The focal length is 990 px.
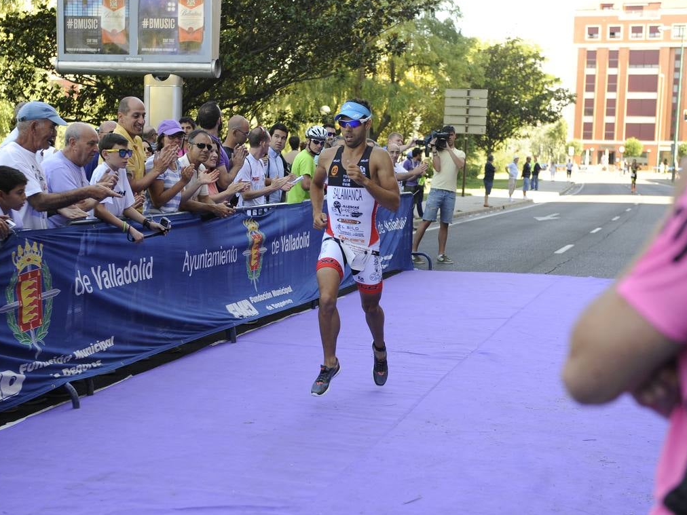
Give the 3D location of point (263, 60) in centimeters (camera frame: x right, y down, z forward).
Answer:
(-165, -403, 2027)

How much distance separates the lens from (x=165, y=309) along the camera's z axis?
27.0ft

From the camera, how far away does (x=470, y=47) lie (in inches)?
1737

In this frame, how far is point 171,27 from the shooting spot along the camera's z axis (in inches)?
608

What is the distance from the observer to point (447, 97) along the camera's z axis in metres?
31.8

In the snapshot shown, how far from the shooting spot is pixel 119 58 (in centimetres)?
1547

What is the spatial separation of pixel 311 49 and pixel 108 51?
607 centimetres

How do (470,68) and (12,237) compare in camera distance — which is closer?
(12,237)

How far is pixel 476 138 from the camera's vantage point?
188 ft

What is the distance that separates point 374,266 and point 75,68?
394 inches

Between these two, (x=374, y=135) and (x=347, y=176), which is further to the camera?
(x=374, y=135)

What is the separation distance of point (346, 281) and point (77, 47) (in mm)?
6287

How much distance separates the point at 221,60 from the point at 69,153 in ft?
42.7

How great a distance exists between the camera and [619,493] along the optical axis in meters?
5.15

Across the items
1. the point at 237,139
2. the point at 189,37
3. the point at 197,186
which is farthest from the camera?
the point at 189,37

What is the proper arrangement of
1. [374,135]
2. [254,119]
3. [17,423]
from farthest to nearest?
1. [374,135]
2. [254,119]
3. [17,423]

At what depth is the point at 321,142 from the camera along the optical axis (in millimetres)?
13029

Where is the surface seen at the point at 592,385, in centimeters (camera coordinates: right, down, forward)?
(35, 18, 140)

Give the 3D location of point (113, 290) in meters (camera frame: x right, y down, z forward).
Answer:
(-1.73, 0.25, 7.45)

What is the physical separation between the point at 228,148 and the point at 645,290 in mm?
9624

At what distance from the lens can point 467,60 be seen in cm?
4456

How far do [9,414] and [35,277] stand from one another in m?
0.91

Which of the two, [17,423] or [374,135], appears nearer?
[17,423]
